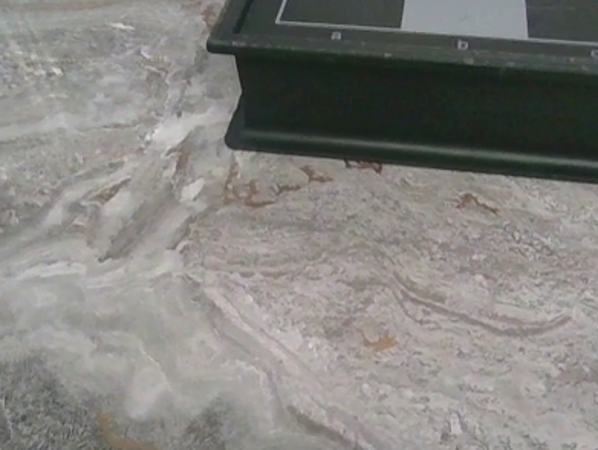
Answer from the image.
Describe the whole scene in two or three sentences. The corner of a dark green chessboard with raised sides sits at the top right of the view. It rests on a grey and beige marbled surface with swirling veins and a few rusty brown patches. The rest of the surface is clear.
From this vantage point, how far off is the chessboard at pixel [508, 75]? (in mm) The chessboard at pixel [508, 75] sits 182 mm from the camera.
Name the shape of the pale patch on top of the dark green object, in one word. Square
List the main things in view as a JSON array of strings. ["dark green chessboard", "marbled stone-look surface"]
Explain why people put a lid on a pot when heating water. A lid traps heat and steam, so the water boils sooner and uses less energy.
